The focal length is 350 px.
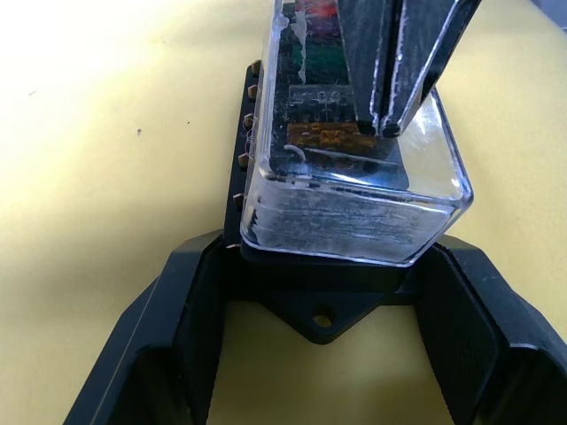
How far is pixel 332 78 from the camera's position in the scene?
2.99 inches

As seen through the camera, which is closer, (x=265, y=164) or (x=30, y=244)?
(x=265, y=164)

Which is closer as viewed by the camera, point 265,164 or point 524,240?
point 265,164

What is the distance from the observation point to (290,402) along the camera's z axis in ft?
0.267

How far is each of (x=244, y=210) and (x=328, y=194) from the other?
0.019 meters

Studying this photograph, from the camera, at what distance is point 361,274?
78mm

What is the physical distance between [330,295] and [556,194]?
0.088 metres

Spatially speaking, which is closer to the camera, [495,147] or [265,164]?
[265,164]

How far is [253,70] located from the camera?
136 millimetres

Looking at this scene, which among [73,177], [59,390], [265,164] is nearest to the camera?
[265,164]

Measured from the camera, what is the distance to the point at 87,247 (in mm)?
105

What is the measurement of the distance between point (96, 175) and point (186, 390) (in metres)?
0.089

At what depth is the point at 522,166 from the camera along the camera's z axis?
0.120m

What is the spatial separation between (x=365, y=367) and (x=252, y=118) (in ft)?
0.244

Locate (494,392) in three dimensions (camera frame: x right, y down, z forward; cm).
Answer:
(3.7, 3.2, 6.1)

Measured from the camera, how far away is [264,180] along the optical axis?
0.060 m

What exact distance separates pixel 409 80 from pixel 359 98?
1.0 centimetres

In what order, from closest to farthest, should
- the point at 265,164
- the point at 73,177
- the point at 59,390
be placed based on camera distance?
the point at 265,164
the point at 59,390
the point at 73,177

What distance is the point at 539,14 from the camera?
0.187 m

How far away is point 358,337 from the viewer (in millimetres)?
90

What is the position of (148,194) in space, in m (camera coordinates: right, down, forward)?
(-0.045, -0.006, 0.116)

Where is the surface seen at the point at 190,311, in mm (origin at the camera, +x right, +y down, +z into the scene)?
(-16, 18, 62)

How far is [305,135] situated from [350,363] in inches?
2.27
